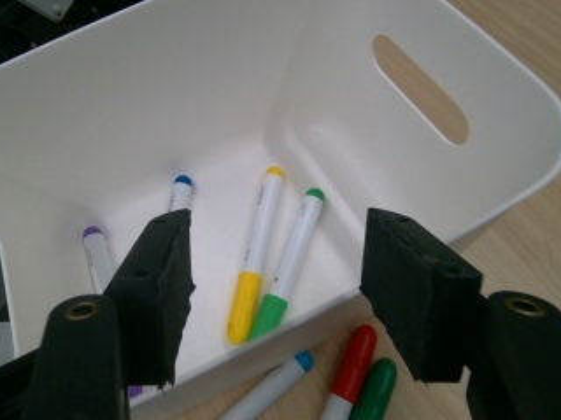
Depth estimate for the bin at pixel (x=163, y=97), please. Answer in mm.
247 mm
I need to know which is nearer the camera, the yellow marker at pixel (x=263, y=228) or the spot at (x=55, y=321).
The spot at (x=55, y=321)
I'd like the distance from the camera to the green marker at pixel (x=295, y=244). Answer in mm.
275 mm
